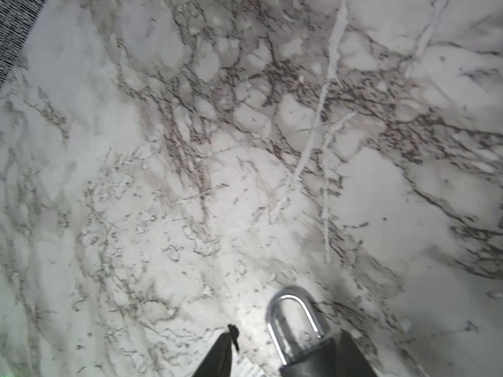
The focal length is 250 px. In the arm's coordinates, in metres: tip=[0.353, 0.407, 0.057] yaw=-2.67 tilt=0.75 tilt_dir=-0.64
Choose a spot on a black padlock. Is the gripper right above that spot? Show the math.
Black padlock: at (308, 369)
Spot straight below the gripper: (314, 322)
Offset right in the image ~ 0.001 m
Offset up in the image ~ -0.015 m
Image right, in the arm's axes = (cos(yaw), sin(yaw)) = (cos(-2.67), sin(-2.67)) = (-0.891, -0.454)
Image up, in the arm's axes = (-sin(yaw), cos(yaw)) = (0.454, -0.891)
Move = offset right * image right + offset up * image up = 0.001 * (-0.891, -0.454) + (-0.015) * (0.454, -0.891) = (-0.008, 0.013) m
New position = tip + move = (0.353, 0.407) + (-0.008, 0.013) = (0.345, 0.420) m
Length of the move = sqrt((-0.008)**2 + 0.013**2) = 0.015 m
Lined up (within 0.02 m)? 0.015 < 0.02, so yes
